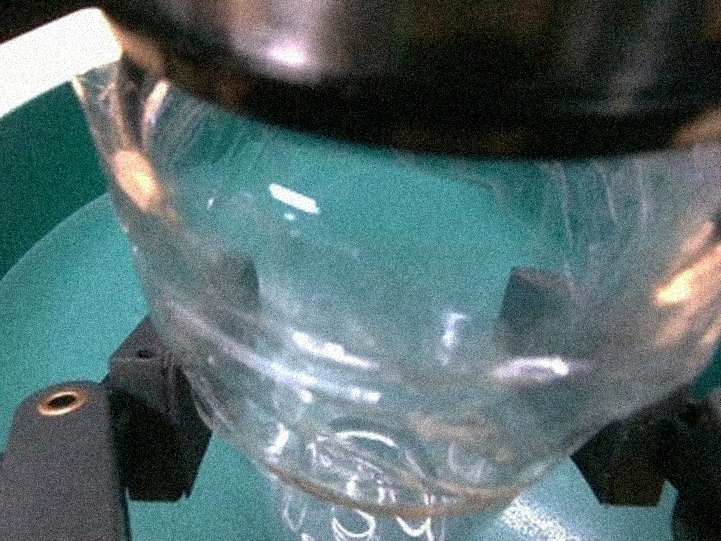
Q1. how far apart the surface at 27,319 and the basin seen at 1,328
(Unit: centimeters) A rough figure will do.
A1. 1 centimeter

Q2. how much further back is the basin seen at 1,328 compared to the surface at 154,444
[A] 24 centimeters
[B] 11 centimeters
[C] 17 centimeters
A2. [B] 11 centimeters

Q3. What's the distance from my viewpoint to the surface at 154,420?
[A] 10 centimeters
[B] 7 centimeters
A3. [B] 7 centimeters

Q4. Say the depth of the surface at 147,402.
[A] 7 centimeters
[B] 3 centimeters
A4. [A] 7 centimeters

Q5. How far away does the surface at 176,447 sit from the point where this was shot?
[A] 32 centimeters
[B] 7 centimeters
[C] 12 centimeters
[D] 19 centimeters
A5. [B] 7 centimeters

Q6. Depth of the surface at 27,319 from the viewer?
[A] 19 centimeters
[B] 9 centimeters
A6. [A] 19 centimeters

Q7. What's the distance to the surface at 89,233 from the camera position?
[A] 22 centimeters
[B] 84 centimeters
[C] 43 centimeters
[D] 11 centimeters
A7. [A] 22 centimeters

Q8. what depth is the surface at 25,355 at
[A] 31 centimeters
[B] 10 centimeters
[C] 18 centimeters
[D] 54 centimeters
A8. [C] 18 centimeters

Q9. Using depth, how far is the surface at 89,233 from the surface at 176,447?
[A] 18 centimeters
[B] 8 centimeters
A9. [A] 18 centimeters

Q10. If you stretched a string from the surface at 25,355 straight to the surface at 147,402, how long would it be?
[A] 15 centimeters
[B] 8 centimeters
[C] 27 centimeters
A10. [A] 15 centimeters

